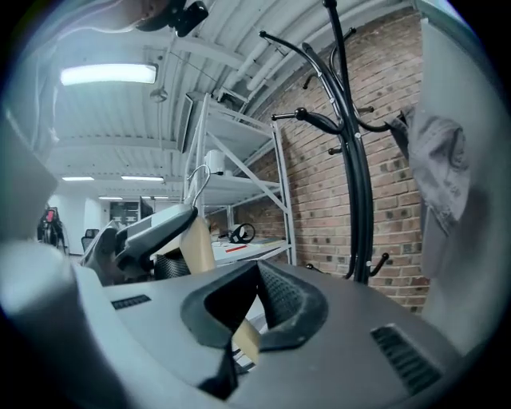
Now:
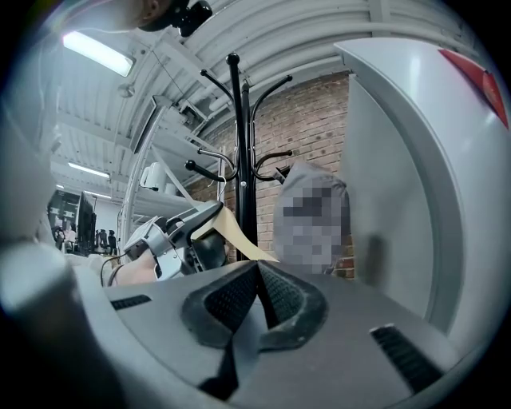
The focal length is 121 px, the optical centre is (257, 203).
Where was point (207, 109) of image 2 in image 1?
[245, 90]
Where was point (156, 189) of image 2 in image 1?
[222, 173]
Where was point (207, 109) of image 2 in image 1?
[245, 91]
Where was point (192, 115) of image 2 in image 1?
[229, 102]
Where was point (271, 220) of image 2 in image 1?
[345, 192]
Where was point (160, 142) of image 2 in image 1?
[211, 130]
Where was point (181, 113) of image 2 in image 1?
[219, 101]
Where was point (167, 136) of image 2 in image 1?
[217, 121]
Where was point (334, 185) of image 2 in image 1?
moved
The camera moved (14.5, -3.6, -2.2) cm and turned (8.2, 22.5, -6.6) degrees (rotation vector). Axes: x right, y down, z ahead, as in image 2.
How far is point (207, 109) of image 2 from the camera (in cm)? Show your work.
Same point in image 1: (245, 91)
Lens distortion: too large to triangulate
Estimated depth ≈ 119.2 cm
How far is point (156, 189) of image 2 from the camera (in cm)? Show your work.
Same point in image 1: (222, 173)
Lens distortion: too large to triangulate
Estimated depth ≈ 55.6 cm
